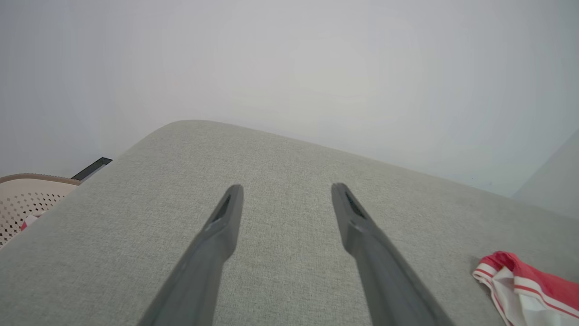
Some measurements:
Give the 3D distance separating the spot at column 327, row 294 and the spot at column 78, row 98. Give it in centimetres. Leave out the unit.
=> 73.1
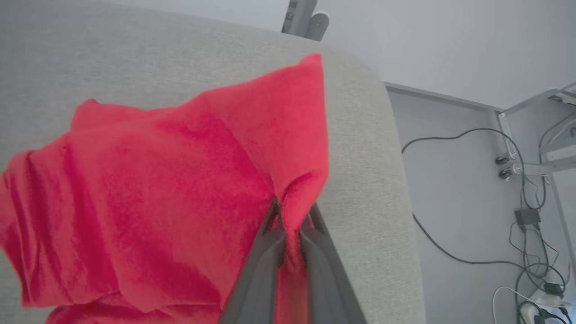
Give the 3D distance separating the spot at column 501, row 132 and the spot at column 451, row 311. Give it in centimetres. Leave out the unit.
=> 70.8
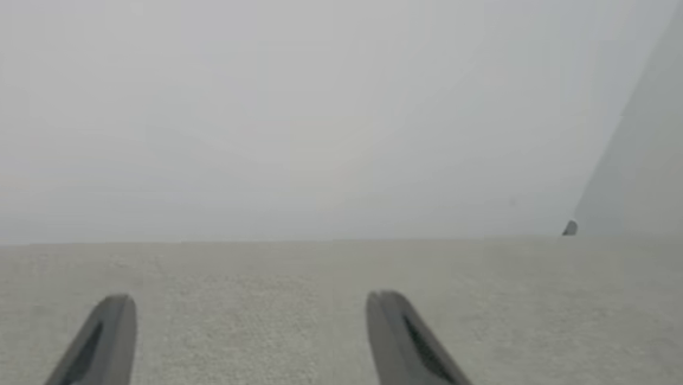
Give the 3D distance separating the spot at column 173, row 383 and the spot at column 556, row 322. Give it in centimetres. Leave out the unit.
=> 22.4
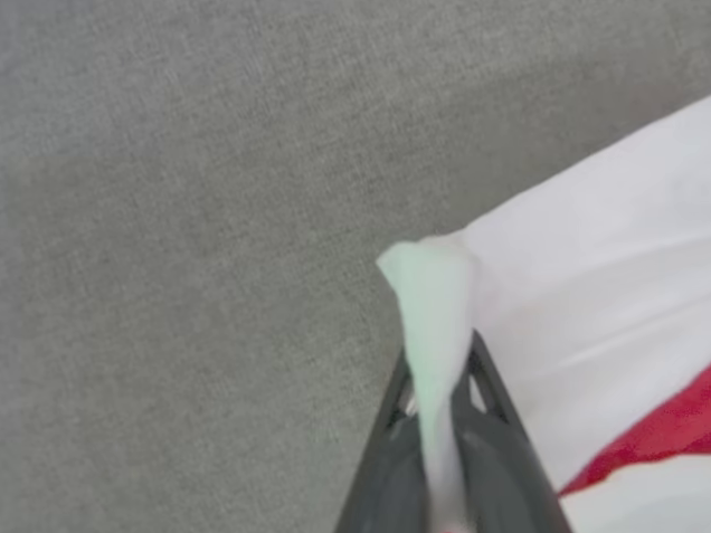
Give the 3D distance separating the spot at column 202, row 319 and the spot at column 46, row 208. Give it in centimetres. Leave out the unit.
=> 7.2
